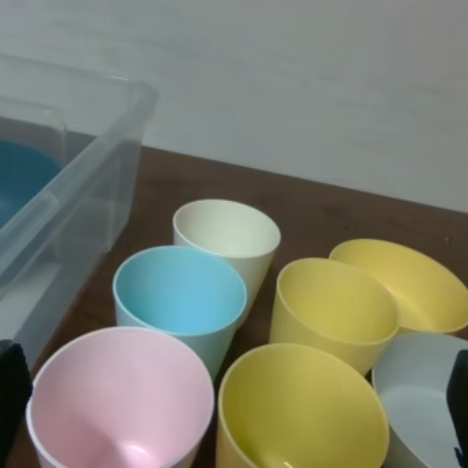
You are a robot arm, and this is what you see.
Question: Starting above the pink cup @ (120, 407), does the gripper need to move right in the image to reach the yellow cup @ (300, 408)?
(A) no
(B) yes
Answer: (B)

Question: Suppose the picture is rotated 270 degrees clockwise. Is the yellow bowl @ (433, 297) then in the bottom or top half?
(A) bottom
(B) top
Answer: (B)

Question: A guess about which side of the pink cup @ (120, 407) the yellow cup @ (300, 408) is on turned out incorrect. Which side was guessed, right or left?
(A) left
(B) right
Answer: (A)

